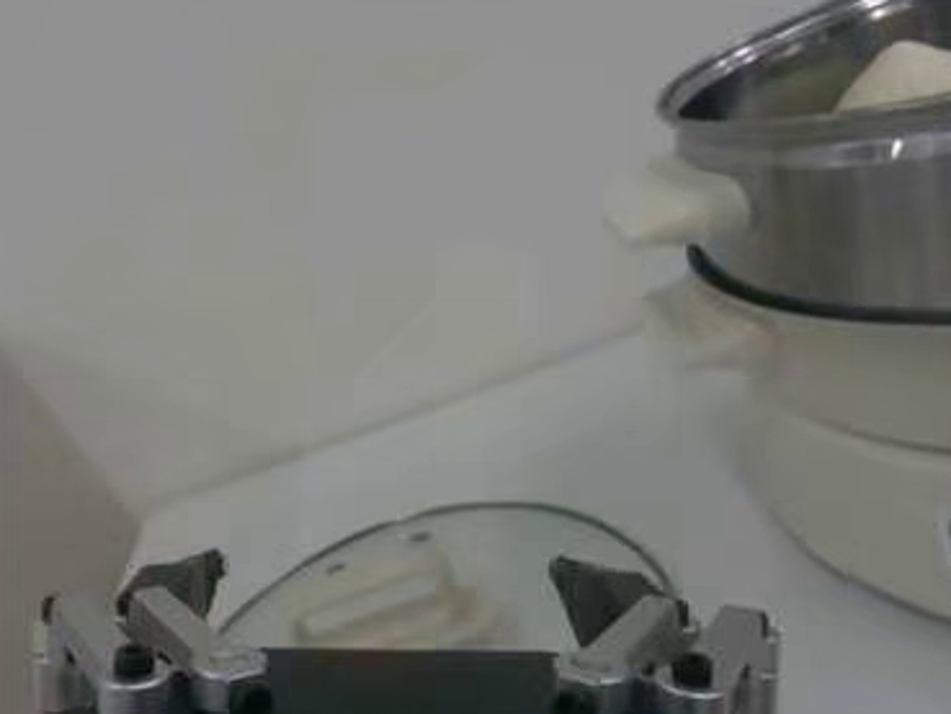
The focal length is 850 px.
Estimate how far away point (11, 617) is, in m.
0.778
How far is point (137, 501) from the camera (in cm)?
73.9
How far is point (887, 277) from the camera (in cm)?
28.1
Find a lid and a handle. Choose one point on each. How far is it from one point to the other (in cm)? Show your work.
Lid: pixel (431, 581), depth ≈ 40.6 cm
Handle: pixel (676, 204), depth ≈ 33.2 cm
Gap across the image ≈ 18.9 cm
Depth gap = 40.6 - 33.2 = 7.4 cm
Distance = √(gap across the image² + depth gap²) = √(18.9² + 7.4²) = 20.3 cm
